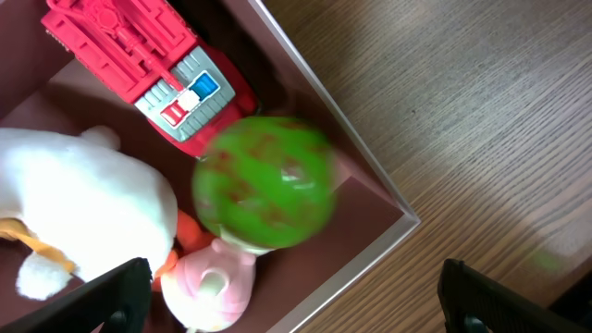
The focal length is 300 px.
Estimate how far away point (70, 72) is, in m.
0.18
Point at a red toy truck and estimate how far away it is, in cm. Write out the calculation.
Location: (130, 40)
Edge pixels: (116, 94), (182, 21)
Apparent size = √((182 - 116)² + (94 - 21)²) = 98 px
Actual size ≈ 4.4 cm
Depth = focal length · actual size / apparent size = 300 · 4.4 / 98 = 13.5 cm
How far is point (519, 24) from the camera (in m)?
0.24
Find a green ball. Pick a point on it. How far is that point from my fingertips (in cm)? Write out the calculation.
Where the fingertips would meet: pixel (293, 273), depth ≈ 9.5 cm
Green ball: pixel (264, 172), depth ≈ 13.5 cm
Forward = object depth - fingertip depth = 13.5 - 9.5 = 4.0 cm
Right of the fingertips ≈ -1.4 cm
Down from the fingertips ≈ -3.1 cm
Distance = √(forward² + right² + down²) = √(4.0² + (-1.4)² + (-3.1)²) = 5.3 cm
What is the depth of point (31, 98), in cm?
18.3
